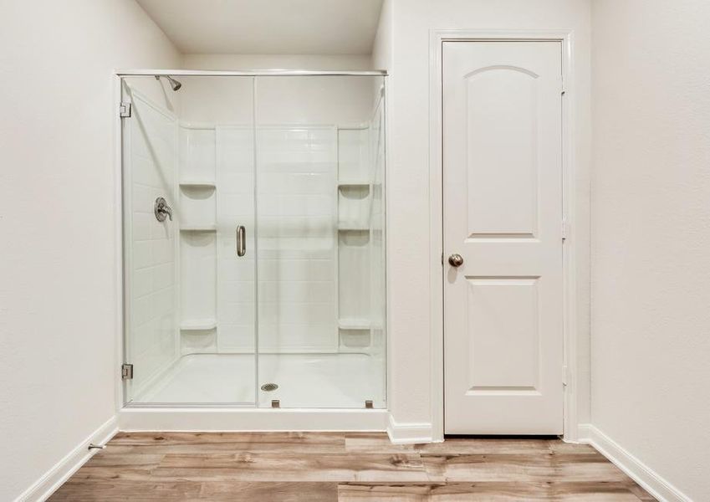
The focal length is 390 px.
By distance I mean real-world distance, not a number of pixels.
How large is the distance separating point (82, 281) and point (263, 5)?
1.95m

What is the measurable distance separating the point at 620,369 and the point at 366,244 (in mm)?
1579

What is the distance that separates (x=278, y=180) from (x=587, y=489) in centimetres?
239

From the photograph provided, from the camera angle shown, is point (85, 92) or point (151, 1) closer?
point (85, 92)

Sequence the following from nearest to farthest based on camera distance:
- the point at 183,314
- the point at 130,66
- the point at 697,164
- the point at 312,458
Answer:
the point at 697,164 → the point at 312,458 → the point at 130,66 → the point at 183,314

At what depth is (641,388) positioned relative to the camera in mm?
1701

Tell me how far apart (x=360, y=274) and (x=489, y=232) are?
102cm

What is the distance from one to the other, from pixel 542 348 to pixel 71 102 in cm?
258

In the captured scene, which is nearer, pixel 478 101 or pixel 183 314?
pixel 478 101

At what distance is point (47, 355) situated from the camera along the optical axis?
1.63m

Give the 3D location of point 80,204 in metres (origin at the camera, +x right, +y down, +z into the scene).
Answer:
(-1.30, -0.22, 1.86)

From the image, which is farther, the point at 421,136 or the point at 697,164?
the point at 421,136

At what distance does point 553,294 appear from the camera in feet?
6.68

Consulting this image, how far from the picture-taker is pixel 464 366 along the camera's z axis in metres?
2.04

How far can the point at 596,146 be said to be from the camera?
198 cm

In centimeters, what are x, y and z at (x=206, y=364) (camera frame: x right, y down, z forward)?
(-103, 79, 273)

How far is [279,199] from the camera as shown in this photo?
2.75 meters

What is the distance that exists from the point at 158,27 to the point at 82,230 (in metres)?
1.71

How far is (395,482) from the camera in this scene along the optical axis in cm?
168

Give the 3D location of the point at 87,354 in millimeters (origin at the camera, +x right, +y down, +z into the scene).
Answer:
(-1301, 502, 1901)

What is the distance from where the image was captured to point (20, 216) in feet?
4.89

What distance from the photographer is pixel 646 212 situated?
5.47ft

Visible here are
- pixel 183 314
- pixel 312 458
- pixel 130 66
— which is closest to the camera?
pixel 312 458
